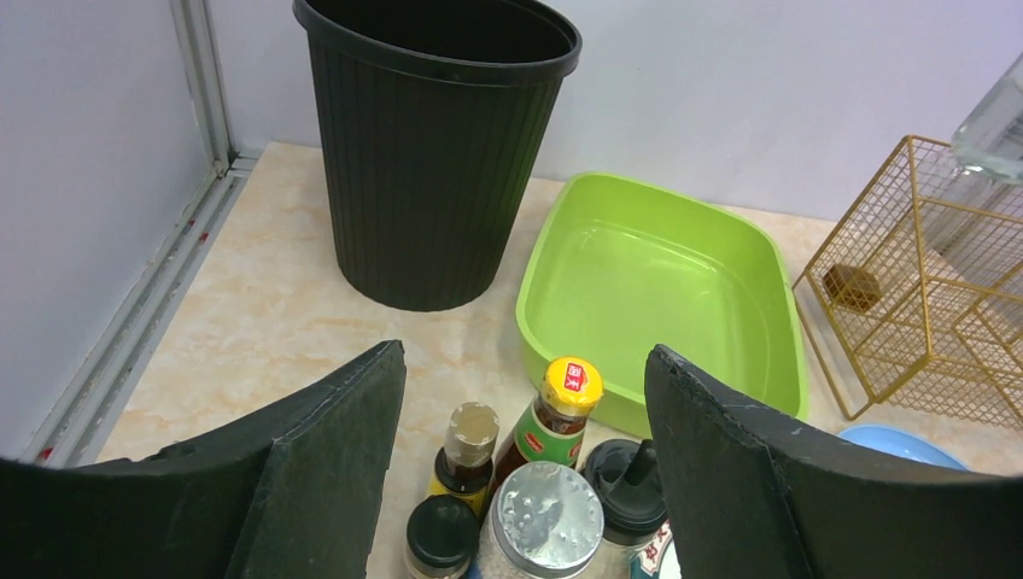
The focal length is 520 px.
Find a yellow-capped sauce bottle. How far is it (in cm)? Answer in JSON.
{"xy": [544, 439], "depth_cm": 29.4}
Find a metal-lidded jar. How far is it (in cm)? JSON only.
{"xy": [544, 518], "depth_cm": 26.3}
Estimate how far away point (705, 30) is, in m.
0.673
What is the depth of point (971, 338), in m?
0.700
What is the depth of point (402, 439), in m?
0.440
